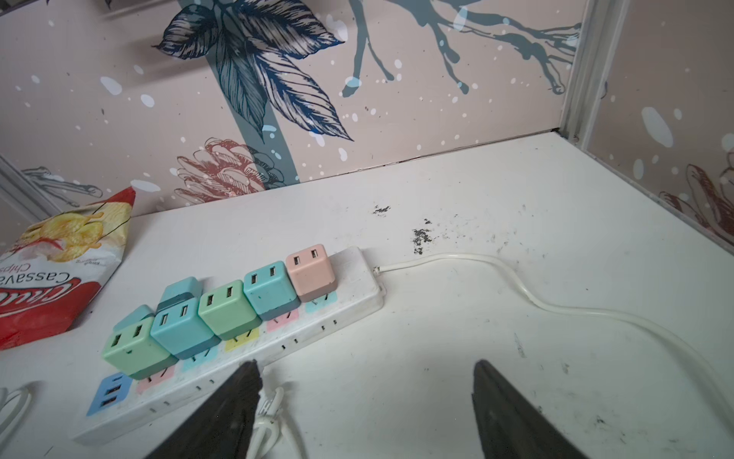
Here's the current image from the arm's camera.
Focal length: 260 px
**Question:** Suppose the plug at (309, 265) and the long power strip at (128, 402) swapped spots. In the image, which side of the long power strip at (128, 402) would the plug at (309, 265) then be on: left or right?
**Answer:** left

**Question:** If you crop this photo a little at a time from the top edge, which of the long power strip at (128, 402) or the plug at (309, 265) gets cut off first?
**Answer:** the plug

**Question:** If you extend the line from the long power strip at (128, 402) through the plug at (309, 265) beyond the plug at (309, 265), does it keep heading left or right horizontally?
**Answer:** right

